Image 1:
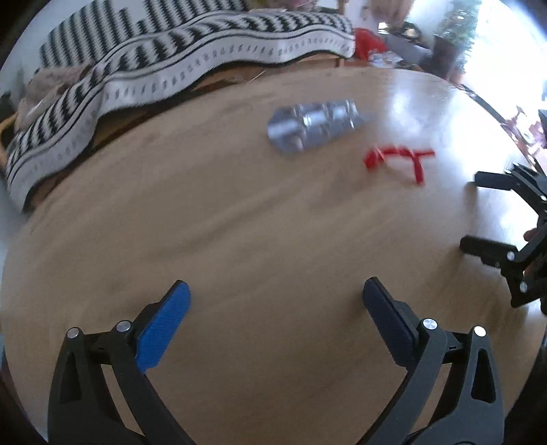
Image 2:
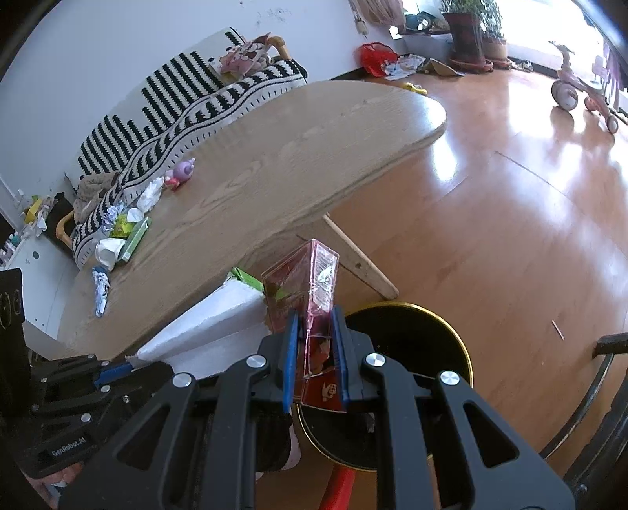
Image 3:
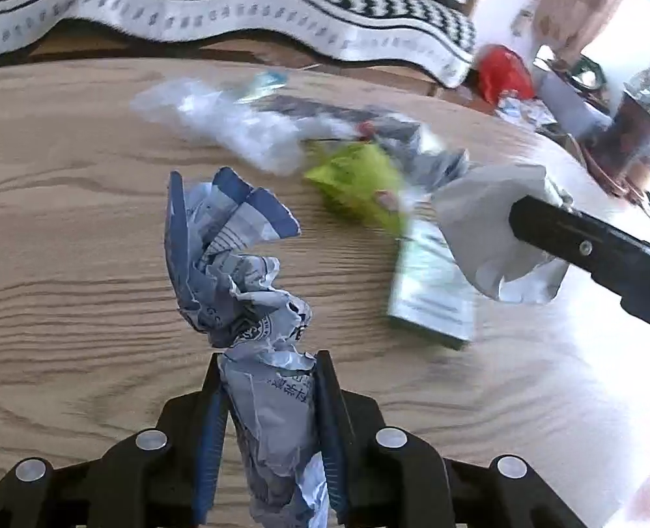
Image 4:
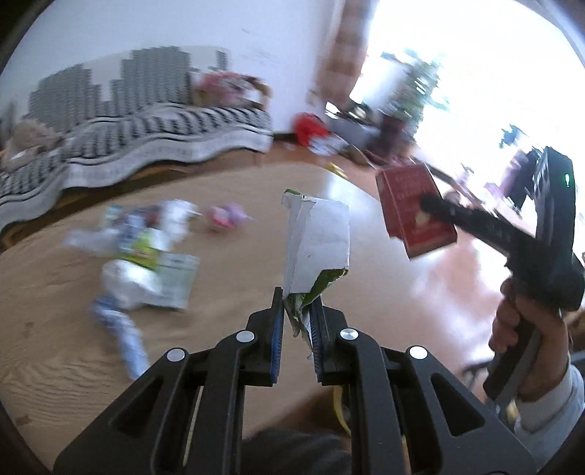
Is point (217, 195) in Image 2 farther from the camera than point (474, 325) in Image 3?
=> Yes
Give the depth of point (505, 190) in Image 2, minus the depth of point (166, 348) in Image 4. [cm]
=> 43.8
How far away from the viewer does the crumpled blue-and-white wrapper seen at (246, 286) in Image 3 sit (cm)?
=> 10.8
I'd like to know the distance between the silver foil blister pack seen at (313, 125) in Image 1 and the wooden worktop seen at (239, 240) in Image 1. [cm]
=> 12.3
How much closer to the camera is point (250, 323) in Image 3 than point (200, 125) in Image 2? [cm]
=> 79.1
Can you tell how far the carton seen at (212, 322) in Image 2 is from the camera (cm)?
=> 13.5
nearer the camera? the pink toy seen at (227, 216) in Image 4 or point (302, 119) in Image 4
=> pink toy seen at (227, 216) in Image 4
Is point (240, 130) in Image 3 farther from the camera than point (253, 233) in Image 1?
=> Yes
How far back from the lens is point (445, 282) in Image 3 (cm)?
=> 26.3
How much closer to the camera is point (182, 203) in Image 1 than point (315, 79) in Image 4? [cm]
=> 185.6
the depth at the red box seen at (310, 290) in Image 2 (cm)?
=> 12.9
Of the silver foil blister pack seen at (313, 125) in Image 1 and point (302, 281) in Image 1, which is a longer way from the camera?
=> silver foil blister pack seen at (313, 125) in Image 1
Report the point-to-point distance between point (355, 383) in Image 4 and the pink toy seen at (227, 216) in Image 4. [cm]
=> 37.7
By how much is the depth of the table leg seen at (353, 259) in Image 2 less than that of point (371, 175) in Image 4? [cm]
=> 159.8
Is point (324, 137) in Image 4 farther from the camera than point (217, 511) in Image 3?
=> Yes
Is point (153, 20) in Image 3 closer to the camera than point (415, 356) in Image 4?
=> No
